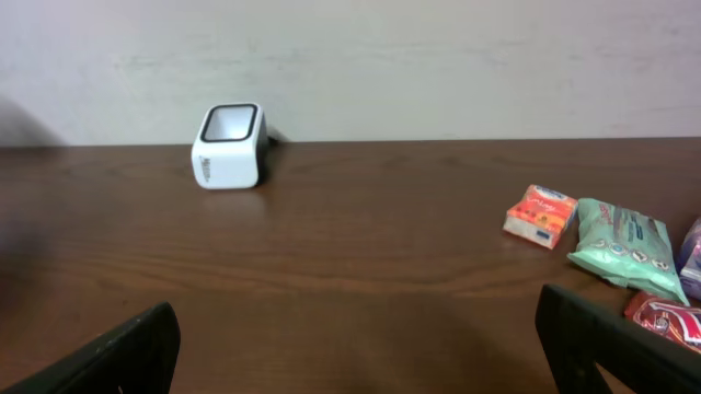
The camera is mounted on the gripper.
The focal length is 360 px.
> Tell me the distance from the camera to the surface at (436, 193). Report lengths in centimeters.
46.1 cm
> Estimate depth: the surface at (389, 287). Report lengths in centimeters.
32.7 cm
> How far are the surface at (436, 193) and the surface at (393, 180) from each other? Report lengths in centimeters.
6.5 cm
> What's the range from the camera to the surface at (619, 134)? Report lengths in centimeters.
57.2 cm
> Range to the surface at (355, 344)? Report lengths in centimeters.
27.8 cm
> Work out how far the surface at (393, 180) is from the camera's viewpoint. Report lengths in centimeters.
49.6 cm
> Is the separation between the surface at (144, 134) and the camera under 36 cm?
No
